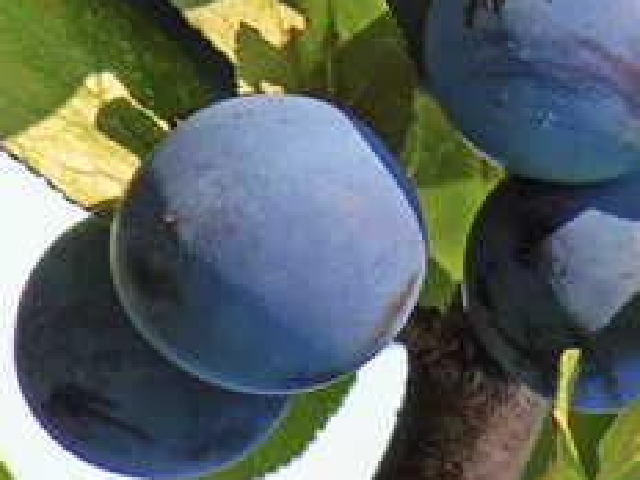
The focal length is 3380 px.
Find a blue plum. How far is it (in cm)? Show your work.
Position in the image: (268, 244)
Edges: (114, 255), (423, 235)
Size in the image = sqrt((423 - 114)^2 + (255 - 235)^2) = 310 px
True size: about 2.9 cm
Depth = focal length * true size / size in the image = 3380 * 2.9 / 310 = 31.6 cm
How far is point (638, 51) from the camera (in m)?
0.324
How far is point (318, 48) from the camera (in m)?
0.342
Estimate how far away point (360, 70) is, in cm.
34.1
